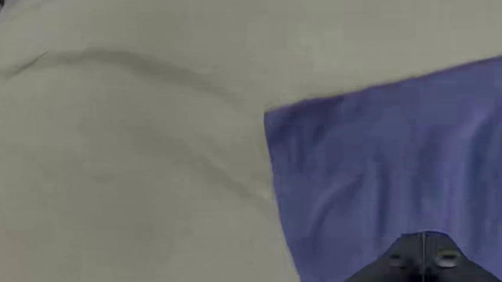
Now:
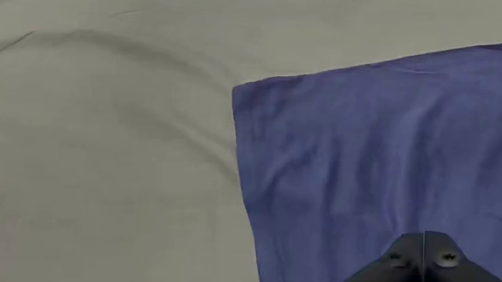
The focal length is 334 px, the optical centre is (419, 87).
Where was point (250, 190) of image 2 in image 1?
[293, 227]
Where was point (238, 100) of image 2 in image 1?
[272, 126]
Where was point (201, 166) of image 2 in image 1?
[236, 202]
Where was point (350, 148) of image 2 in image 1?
[399, 177]
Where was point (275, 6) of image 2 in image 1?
[303, 11]
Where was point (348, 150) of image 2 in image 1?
[397, 178]
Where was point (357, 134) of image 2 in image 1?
[405, 160]
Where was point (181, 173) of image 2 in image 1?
[216, 210]
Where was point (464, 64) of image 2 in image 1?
out of view
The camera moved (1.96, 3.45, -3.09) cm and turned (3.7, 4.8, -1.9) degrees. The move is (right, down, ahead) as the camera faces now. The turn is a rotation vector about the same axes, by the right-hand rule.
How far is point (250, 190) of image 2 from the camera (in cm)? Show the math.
Match in image 1: (293, 227)
Lens distortion: too large to triangulate
Depth by eye: about 24.7 cm
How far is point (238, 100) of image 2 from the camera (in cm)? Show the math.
Match in image 1: (272, 126)
Lens distortion: too large to triangulate
Depth by eye: about 29.8 cm
